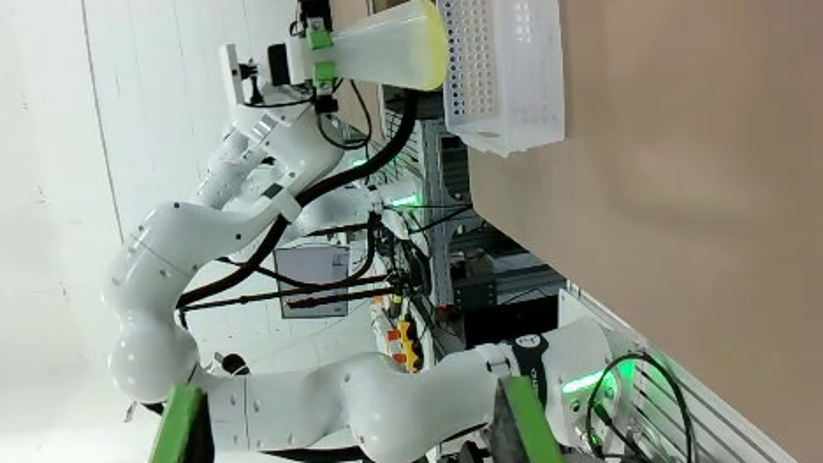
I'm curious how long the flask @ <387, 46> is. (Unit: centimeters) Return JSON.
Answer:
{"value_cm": 12}
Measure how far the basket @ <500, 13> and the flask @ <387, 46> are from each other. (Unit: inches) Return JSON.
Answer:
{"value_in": 5}
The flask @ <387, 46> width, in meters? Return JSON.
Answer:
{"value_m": 0.08}
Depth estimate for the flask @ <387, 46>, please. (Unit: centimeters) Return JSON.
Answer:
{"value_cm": 66}
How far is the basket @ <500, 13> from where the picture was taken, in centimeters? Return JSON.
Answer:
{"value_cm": 60}
